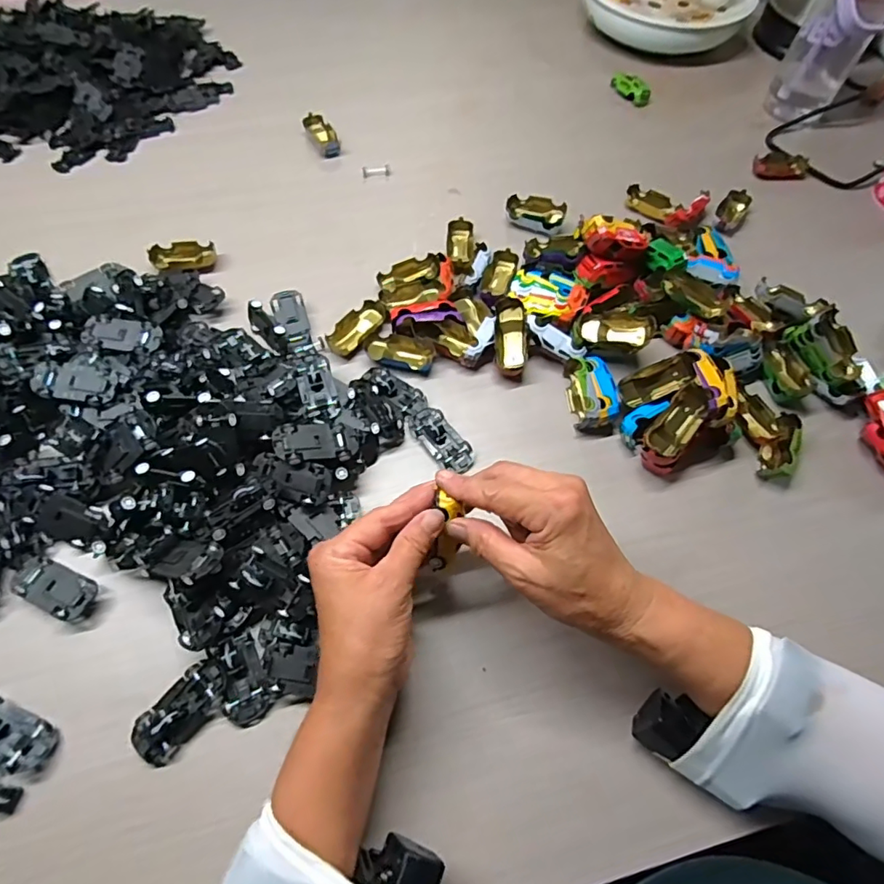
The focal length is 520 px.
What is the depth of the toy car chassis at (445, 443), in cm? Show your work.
Opposite edges: (416, 412), (467, 470)
True size ≈ 6.6 cm
Size in pixels = √((467 − 416)² + (470 − 412)²) = 77 px
Distance from the camera = focal length × true size / size in pixels = 520 × 6.6 / 77 = 44.6 cm
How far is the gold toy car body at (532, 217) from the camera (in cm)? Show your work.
Opposite edges: (505, 206), (564, 219)
True size ≈ 6.7 cm
Size in pixels = √((564 − 505)² + (219 − 206)²) = 60 px
Distance from the camera = focal length × true size / size in pixels = 520 × 6.7 / 60 = 58.1 cm
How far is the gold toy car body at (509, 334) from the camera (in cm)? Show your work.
Opposite edges: (511, 297), (511, 381)
True size ≈ 7.8 cm
Size in pixels = 381 − 297 = 84 px
Distance from the camera = focal length × true size / size in pixels = 520 × 7.8 / 84 = 48.3 cm
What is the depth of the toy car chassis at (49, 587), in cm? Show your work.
Opposite edges: (16, 571), (92, 611)
True size ≈ 6.2 cm
Size in pixels = √((92 − 16)² + (611 − 571)²) = 86 px
Distance from the camera = focal length × true size / size in pixels = 520 × 6.2 / 86 = 37.5 cm
